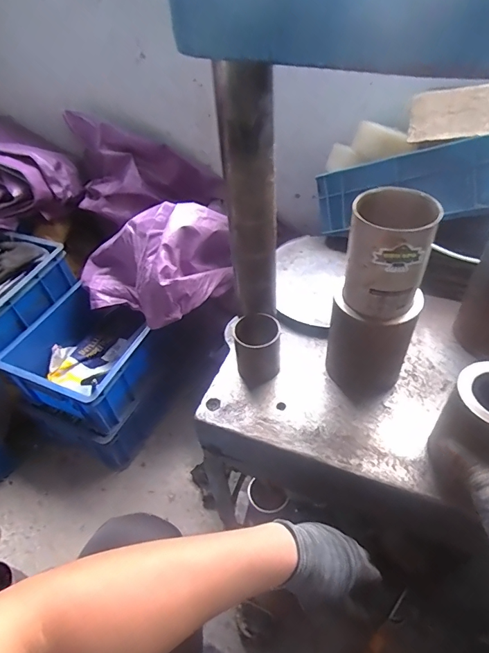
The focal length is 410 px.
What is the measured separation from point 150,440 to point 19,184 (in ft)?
2.311

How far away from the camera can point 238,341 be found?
0.597 meters

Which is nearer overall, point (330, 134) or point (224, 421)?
point (224, 421)

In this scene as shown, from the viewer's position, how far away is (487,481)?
40.0 cm

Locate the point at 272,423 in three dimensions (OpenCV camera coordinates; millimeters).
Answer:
(40, 138, 580)

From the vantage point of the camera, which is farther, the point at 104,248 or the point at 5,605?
the point at 104,248

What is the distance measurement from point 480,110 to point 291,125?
391 millimetres

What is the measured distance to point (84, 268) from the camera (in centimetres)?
108.1

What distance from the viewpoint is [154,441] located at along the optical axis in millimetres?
1048

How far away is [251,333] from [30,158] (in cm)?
86.7

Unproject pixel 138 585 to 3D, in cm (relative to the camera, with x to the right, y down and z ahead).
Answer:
(-9.6, 23.6, 37.2)

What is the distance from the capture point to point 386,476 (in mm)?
520

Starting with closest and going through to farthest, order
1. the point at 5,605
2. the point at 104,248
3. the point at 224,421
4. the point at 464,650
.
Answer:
the point at 5,605, the point at 224,421, the point at 464,650, the point at 104,248

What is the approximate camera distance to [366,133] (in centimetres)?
82.7

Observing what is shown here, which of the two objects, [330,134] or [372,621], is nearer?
[372,621]

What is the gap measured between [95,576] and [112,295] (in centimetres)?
71.7

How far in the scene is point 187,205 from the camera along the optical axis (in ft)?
2.827

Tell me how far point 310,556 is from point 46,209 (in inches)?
42.06

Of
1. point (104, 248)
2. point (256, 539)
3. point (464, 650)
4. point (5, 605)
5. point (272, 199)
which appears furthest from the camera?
point (104, 248)

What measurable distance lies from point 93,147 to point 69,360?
21.47 inches

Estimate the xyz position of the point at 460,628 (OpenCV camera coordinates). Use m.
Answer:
(0.378, 0.529, 0.715)

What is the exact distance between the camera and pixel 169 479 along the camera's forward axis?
3.231ft

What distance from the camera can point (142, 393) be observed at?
98.3 centimetres
